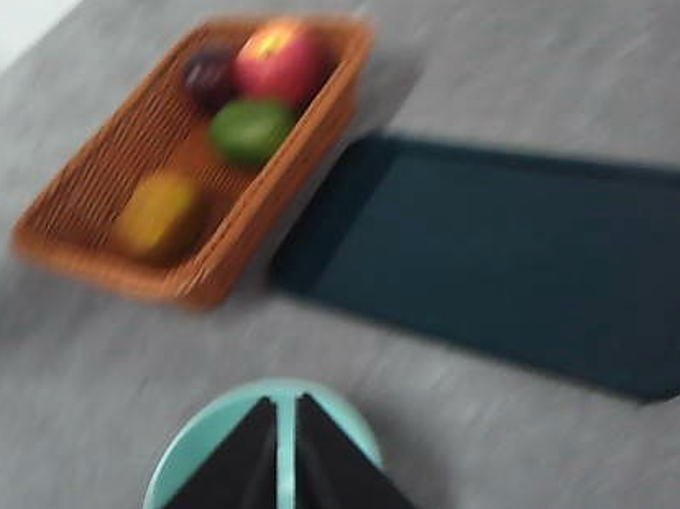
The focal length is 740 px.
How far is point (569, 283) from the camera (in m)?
0.43
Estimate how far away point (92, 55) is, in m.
0.84
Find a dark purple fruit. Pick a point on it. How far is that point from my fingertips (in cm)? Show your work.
Where the fingertips would meet: pixel (288, 420), depth ≈ 12.3 cm
Dark purple fruit: pixel (209, 68), depth ≈ 60.1 cm
Forward = object depth - fingertip depth = 60.1 - 12.3 = 47.8 cm
Right of the fingertips ≈ -6.1 cm
Down from the fingertips ≈ -17.1 cm
Straight-line distance = √(forward² + right² + down²) = √(47.8² + (-6.1)² + (-17.1)²) = 51.1 cm
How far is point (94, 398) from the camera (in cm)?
50.2
